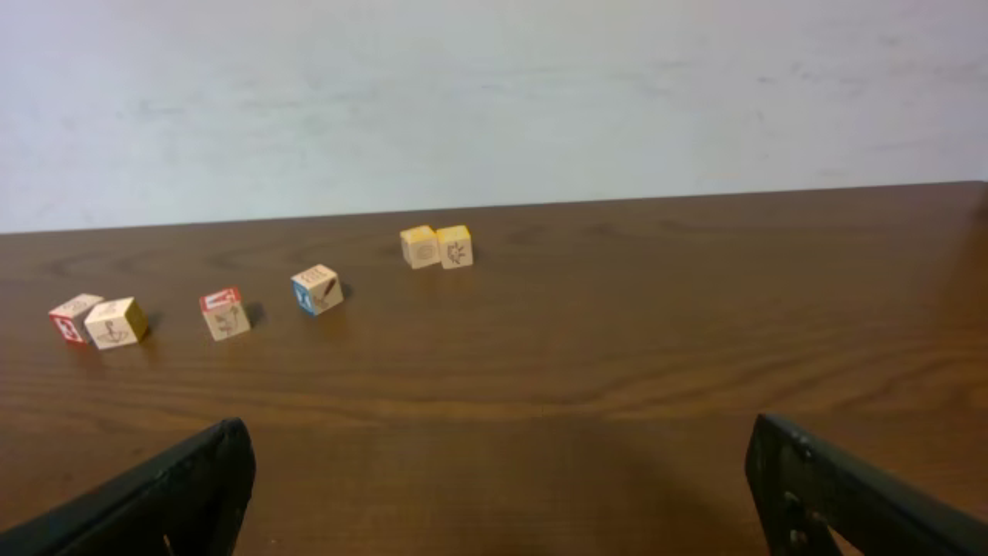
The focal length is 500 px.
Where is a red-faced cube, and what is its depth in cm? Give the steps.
Pixel: (67, 315)
Endpoints: (66, 338), (79, 296)
Apparent span = sqrt((79 - 66)**2 + (338 - 296)**2) = 44 px
Real span ~ 3.7 cm
Distance = focal length * real span / apparent span = 500 * 3.7 / 44 = 42.0 cm
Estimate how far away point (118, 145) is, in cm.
58.6
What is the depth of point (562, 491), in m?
0.27
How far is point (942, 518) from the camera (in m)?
0.06
